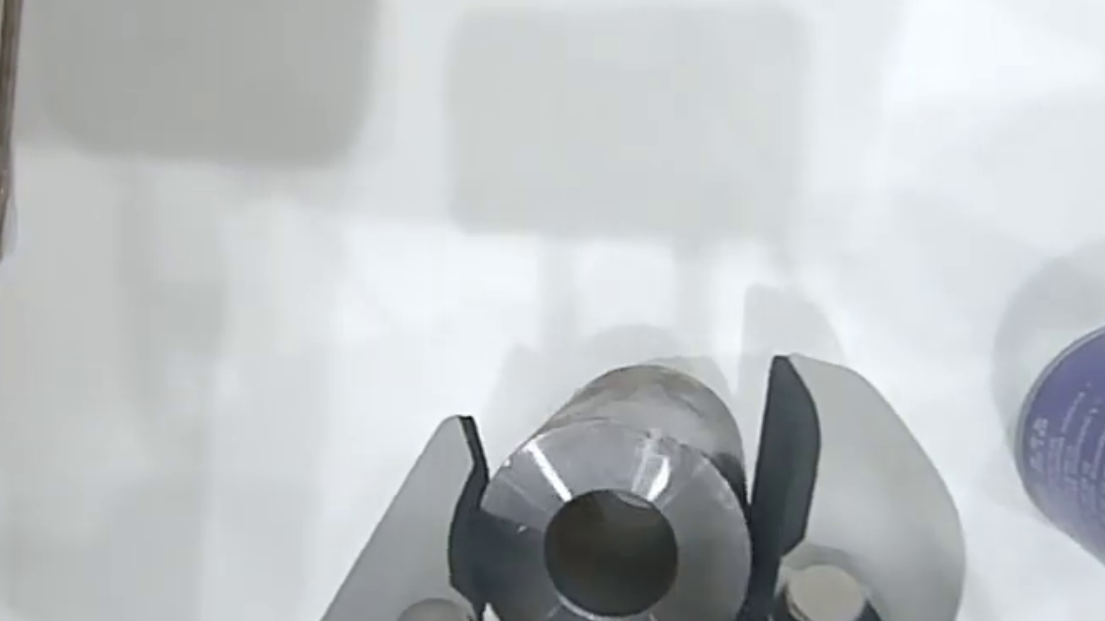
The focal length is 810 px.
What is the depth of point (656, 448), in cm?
9.3
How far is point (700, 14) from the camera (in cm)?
15.2
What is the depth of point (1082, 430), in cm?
13.0
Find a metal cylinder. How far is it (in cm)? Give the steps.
Position in the image: (611, 553)
Edges: (481, 537), (743, 512)
Size in the image = √((743 − 481)² + (537 − 512)²) = 263 px
Physical size ≈ 3.1 cm
Distance = focal length × physical size ÷ size in the image = 810 × 3.1 ÷ 263 = 9.5 cm
